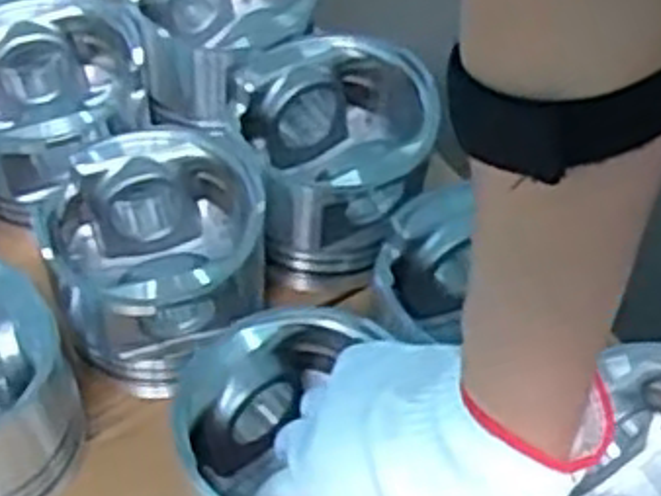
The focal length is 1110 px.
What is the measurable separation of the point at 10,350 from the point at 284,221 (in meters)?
0.16

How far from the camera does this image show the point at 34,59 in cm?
65.3

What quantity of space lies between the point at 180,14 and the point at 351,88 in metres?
0.12

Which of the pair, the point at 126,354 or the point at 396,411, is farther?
the point at 126,354

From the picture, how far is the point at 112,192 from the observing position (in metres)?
0.56

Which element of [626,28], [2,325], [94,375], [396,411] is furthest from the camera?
[94,375]

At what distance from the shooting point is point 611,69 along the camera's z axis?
11.41 inches

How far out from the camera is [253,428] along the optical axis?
52.2 cm

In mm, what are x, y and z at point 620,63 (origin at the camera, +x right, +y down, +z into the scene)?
(73, -46, 289)

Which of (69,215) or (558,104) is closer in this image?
(558,104)

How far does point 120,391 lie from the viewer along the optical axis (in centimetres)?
57.6

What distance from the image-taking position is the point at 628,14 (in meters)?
0.28

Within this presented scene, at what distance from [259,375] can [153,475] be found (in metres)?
0.10

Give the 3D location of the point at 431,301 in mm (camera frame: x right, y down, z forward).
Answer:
(51, 28, 575)

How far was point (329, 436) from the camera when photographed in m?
0.42

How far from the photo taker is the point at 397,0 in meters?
1.77

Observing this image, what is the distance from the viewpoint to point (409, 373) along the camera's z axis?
42.2 cm

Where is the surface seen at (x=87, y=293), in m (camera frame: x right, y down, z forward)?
(-0.114, 0.021, 0.515)

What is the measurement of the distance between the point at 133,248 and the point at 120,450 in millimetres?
107

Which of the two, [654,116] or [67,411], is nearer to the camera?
[654,116]

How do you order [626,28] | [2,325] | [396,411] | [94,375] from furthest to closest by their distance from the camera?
[94,375] → [2,325] → [396,411] → [626,28]

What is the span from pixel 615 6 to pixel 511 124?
1.49 inches

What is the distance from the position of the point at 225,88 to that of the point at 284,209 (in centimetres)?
8.2
